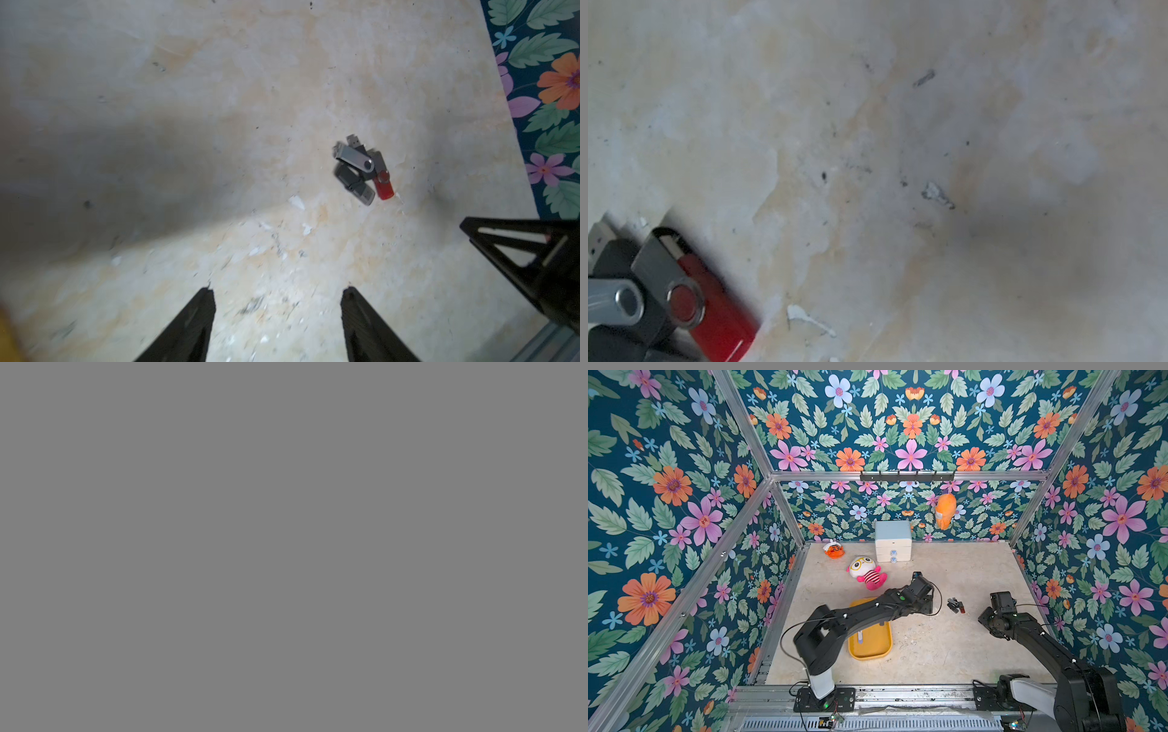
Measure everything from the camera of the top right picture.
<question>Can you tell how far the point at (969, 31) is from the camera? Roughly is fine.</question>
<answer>around 12 centimetres</answer>
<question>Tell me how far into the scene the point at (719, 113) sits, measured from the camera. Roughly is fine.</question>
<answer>around 16 centimetres</answer>
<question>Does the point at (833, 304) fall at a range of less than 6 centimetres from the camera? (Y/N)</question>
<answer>N</answer>
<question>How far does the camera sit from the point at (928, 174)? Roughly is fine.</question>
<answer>around 13 centimetres</answer>
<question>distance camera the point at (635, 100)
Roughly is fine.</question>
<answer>around 18 centimetres</answer>
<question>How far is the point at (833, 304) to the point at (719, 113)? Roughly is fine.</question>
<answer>around 8 centimetres</answer>
